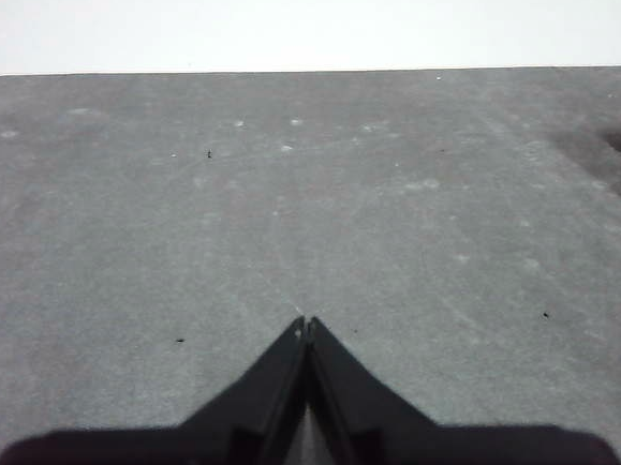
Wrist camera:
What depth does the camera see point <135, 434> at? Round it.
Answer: 6cm
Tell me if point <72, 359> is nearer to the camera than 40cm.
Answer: Yes
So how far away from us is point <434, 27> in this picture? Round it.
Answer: 69cm
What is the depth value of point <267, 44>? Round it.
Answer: 68cm
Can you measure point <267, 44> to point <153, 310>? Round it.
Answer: 50cm
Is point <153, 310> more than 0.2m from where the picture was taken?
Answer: Yes
